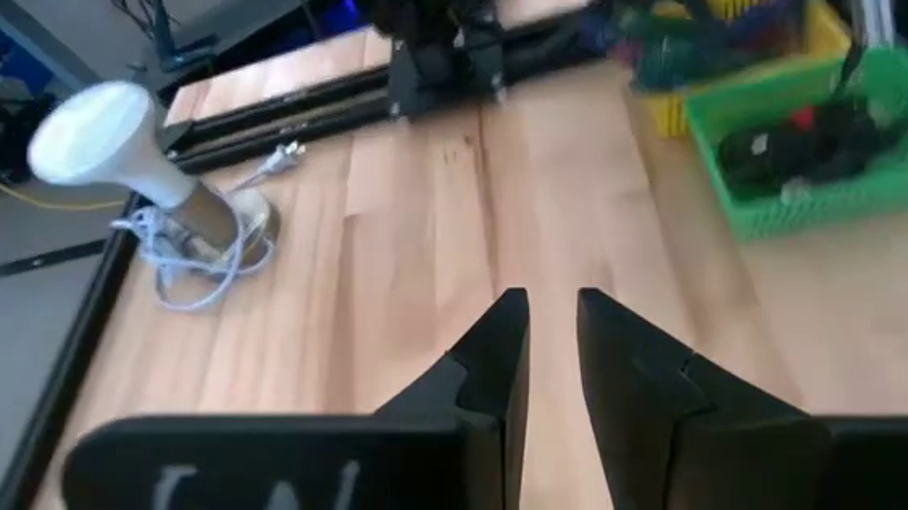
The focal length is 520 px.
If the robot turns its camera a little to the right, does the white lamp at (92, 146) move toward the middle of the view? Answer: No
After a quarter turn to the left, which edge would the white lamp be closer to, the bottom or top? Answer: Bottom
